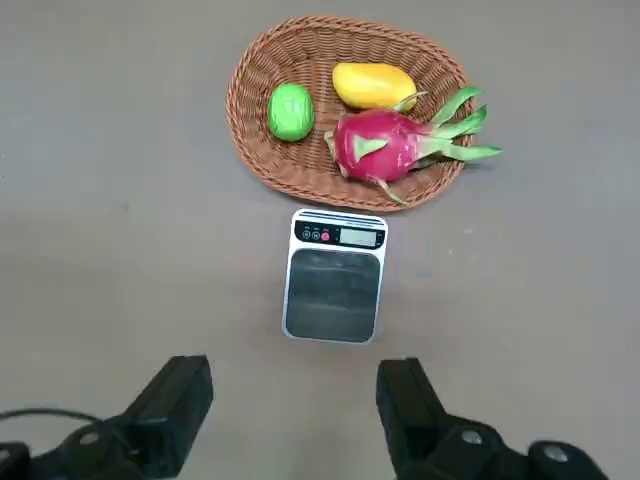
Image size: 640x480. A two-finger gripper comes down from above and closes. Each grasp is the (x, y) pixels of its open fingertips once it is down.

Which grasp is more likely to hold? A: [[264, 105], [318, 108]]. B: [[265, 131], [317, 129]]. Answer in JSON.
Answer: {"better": "A", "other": "slips"}

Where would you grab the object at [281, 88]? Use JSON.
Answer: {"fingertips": [[261, 125], [319, 102]]}

